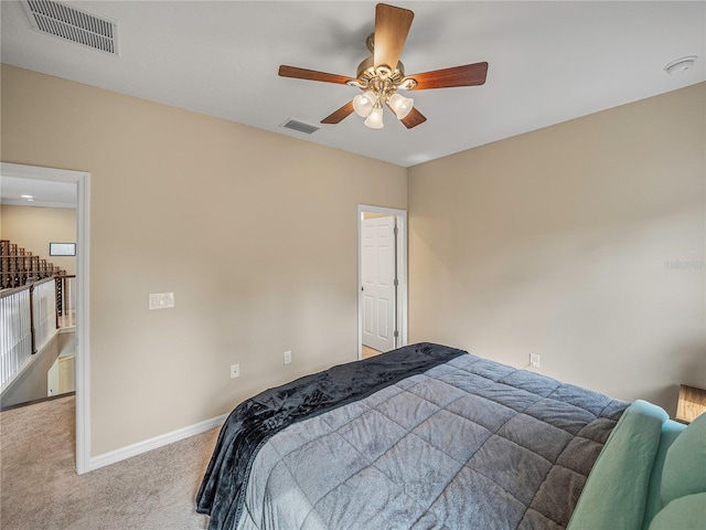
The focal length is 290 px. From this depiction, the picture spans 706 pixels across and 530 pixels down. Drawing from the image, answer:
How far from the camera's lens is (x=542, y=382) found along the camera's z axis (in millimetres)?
1860

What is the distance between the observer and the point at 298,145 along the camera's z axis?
3.05 m

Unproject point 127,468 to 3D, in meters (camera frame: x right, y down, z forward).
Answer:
(-1.60, 1.44, 2.07)

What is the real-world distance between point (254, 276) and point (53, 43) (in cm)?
193

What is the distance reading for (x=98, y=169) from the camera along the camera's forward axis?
208 cm

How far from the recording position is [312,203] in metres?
3.19

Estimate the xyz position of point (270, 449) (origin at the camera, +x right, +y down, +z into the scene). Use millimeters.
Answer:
(-357, 802, 1266)

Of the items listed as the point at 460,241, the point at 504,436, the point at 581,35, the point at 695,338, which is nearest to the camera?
the point at 504,436

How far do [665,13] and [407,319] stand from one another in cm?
347

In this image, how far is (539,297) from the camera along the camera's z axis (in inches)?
112

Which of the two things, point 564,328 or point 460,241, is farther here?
point 460,241

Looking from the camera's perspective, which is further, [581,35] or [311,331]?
[311,331]

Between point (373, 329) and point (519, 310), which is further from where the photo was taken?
point (373, 329)

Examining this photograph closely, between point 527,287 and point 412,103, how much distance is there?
7.42 ft

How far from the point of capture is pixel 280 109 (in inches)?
95.0

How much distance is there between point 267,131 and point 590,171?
295 cm

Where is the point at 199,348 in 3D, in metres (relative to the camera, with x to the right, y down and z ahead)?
(-1.32, 0.71, 2.50)

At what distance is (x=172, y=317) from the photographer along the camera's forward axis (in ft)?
7.80

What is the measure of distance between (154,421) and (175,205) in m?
1.72

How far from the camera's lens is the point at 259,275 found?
2832 millimetres

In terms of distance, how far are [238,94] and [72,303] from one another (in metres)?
8.40

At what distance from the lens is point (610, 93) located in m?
2.19

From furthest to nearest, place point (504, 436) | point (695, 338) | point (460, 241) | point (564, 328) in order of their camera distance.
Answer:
point (460, 241) > point (564, 328) > point (695, 338) > point (504, 436)
